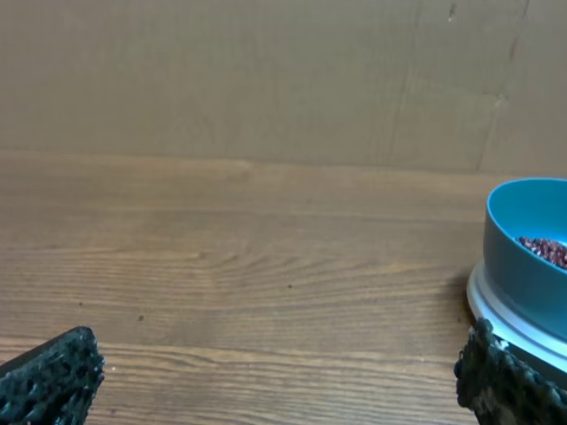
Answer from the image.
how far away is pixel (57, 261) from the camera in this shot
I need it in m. 0.383 metres.
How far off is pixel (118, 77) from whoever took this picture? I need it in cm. 57.2 centimetres.
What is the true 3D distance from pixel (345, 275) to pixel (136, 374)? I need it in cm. 20.5 centimetres.
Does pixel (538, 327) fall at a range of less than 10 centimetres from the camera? No.
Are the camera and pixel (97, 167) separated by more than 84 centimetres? No.
